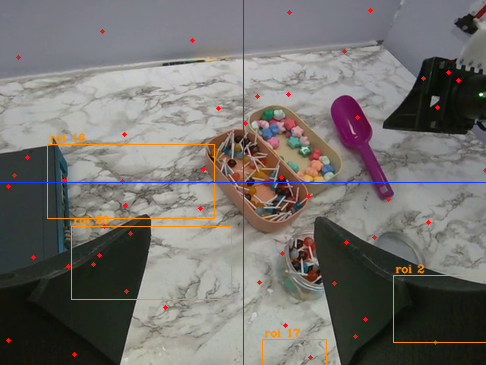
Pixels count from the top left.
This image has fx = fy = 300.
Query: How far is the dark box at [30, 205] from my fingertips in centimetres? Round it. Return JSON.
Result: {"estimate_cm": 36}
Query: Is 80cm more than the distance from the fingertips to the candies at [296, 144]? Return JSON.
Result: {"estimate": true}
